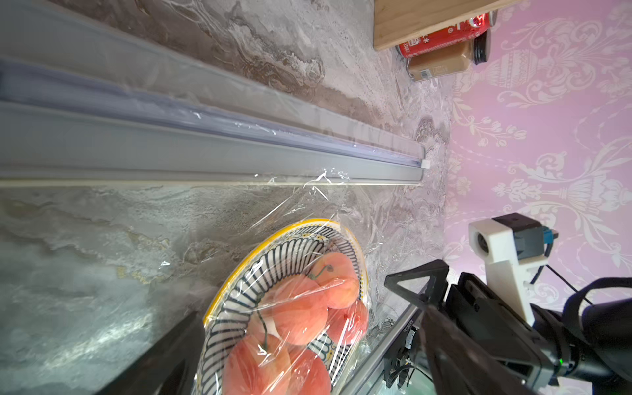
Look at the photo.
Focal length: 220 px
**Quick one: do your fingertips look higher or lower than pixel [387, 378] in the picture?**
higher

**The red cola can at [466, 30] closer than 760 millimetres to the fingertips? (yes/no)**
yes

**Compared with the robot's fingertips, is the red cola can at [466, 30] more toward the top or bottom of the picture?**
top

